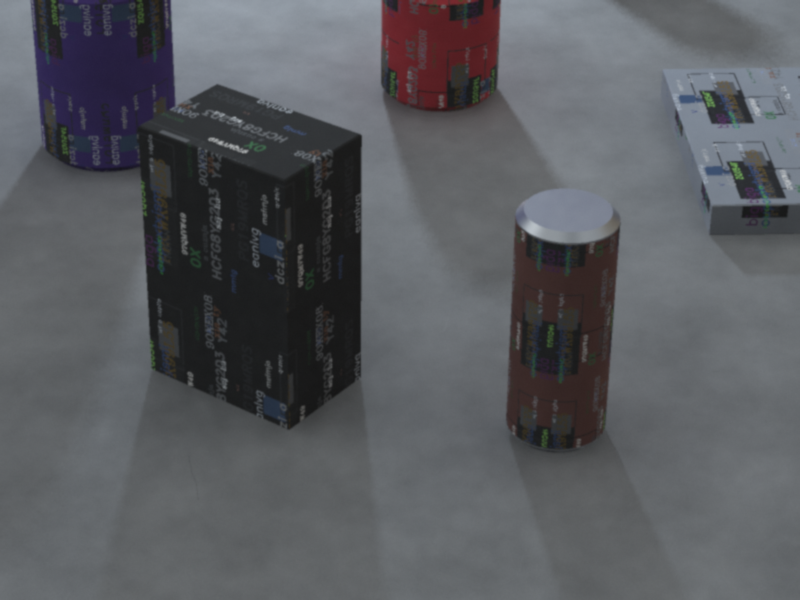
Between the can at (561, 319) and the box at (253, 252), how far is it (cm)?
Answer:
16.2 cm
What's the 3D distance the surface at (684, 154) to the surface at (71, 164) (cm)?
Answer:
39.8 cm
So how far away from us is the surface at (553, 296) in this picture (cm)?
Answer:
110.0 cm
How long would a straight line from the surface at (796, 190) to the surface at (354, 337) be (cm)?
Answer:
33.0 cm
Tell me the depth offset from the can at (561, 319) to the surface at (71, 164). Answer in cm.
Answer:
30.4 cm
Which one is farther, camera-wise: the box at (253, 252) or the surface at (796, 190)?
Answer:
the surface at (796, 190)
Find the depth of the surface at (684, 154). Answer in cm.
Answer:
143.0 cm
camera to the surface at (265, 401) distance pls
Answer in cm.
Answer:
116.9 cm
